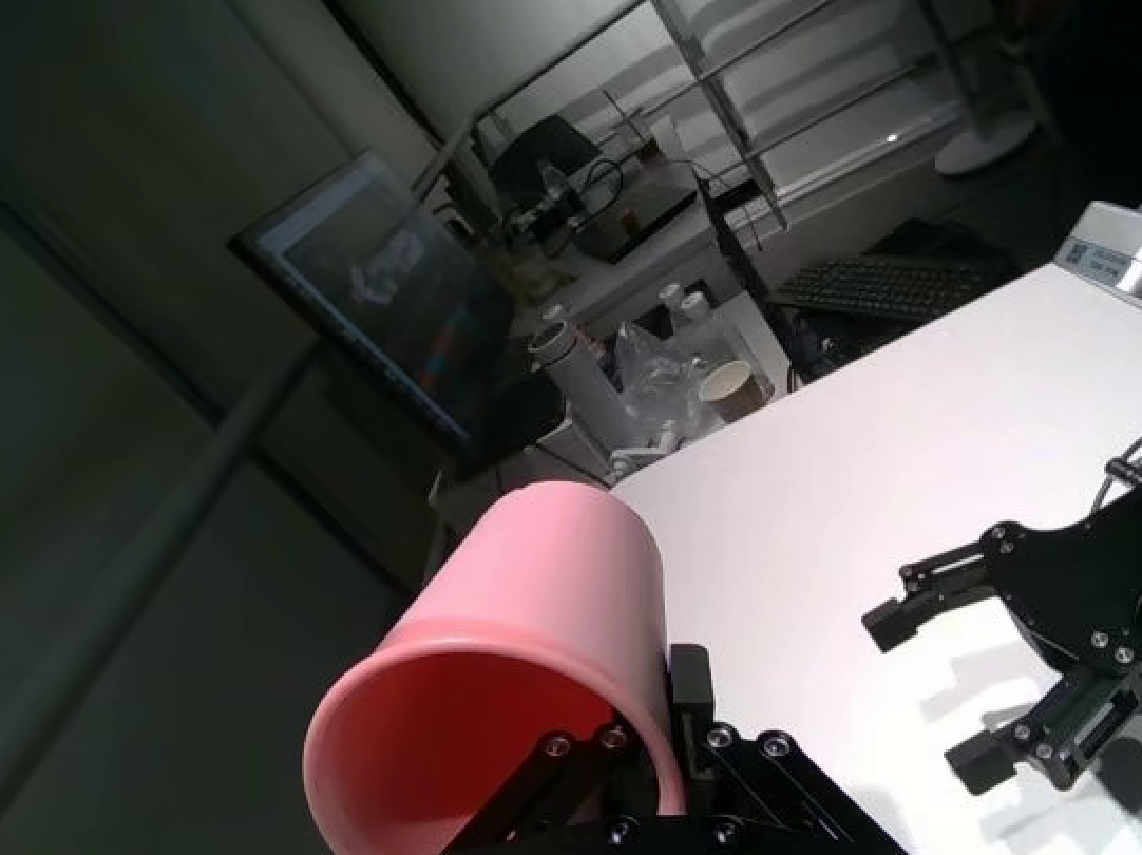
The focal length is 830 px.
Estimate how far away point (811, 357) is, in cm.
128.7
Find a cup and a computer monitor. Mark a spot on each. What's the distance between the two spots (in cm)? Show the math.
Cup: at (729, 389), depth ≈ 103.0 cm
Computer monitor: at (372, 269), depth ≈ 109.6 cm
Gap in the image plane ≈ 49.2 cm
Depth gap = 109.6 − 103.0 = 6.6 cm
Total distance = √(gap in the image plane² + depth gap²) = √(49.2² + 6.6²) = 49.6 cm
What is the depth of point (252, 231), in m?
0.90
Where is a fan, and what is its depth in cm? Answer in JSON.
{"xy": [991, 140], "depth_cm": 268.0}
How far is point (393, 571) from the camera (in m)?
1.48
